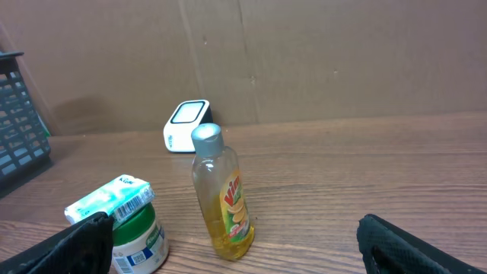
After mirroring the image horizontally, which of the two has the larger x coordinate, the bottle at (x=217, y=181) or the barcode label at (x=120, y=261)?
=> The barcode label.
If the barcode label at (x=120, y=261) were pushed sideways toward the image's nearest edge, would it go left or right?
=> Left.
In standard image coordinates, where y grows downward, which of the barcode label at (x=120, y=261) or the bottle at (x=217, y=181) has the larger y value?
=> The barcode label.
